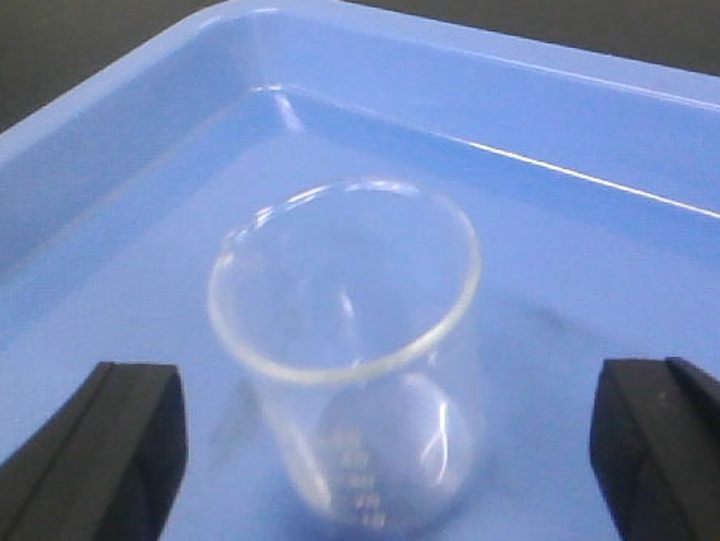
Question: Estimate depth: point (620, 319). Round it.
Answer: Estimated at 19 cm.

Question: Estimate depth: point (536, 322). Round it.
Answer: Estimated at 20 cm.

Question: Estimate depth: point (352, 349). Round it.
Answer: Estimated at 19 cm.

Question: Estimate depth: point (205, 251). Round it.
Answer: Estimated at 24 cm.

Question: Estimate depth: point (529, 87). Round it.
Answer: Estimated at 22 cm.

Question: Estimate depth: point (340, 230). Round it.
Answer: Estimated at 17 cm.

